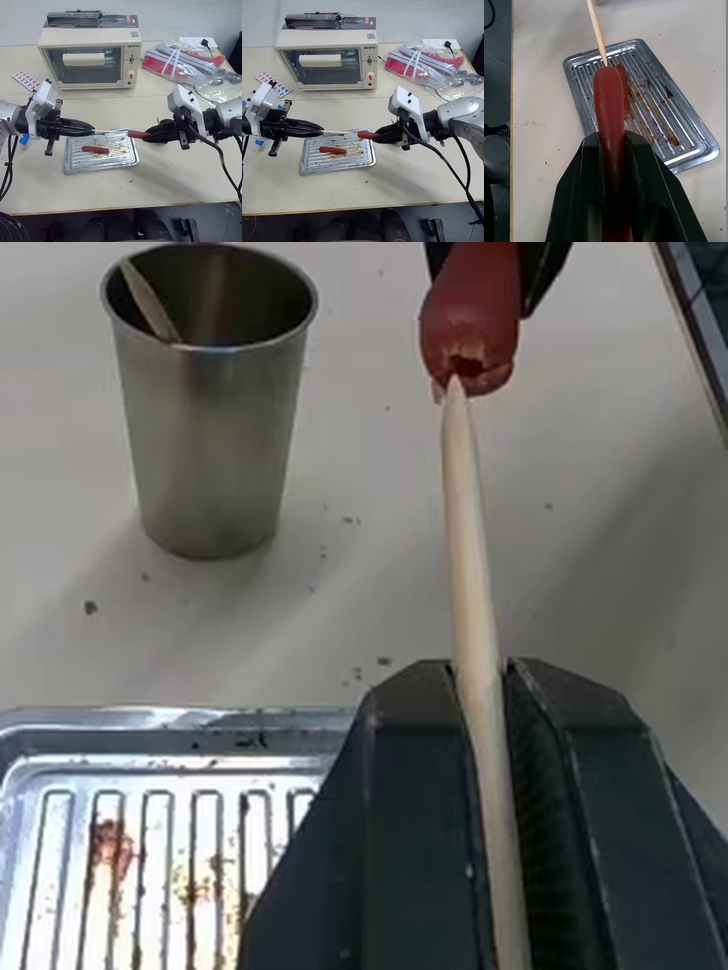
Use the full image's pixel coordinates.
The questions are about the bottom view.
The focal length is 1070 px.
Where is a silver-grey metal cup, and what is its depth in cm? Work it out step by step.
Position in the image: (211, 399)
Endpoints: (208, 243), (208, 559)
Span in the image = 559 - 243 = 316 px
True span ~ 9.3 cm
Depth = focal length * true span / span in the image = 1070 * 9.3 / 316 = 31.5 cm
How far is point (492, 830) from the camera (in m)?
0.08
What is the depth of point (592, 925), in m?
0.06
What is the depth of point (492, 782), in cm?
8.5
